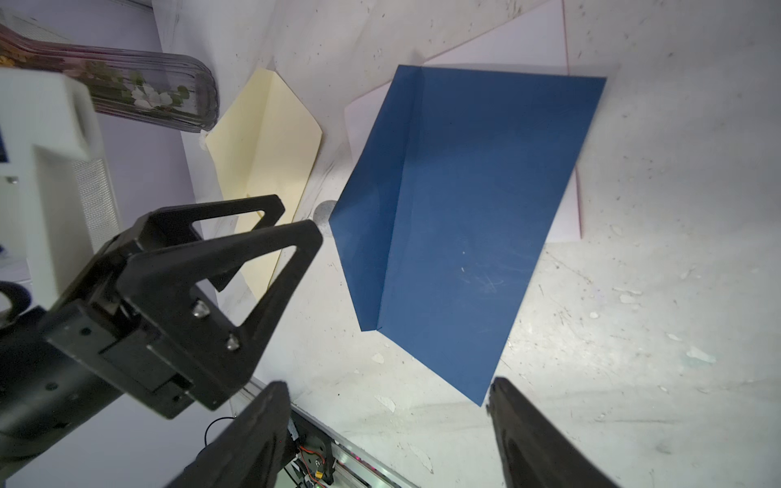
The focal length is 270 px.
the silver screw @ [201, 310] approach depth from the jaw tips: 1.1 in.
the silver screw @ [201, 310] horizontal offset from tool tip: 3.1 in to the left.
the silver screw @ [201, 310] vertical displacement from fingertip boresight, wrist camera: 0.4 in up.
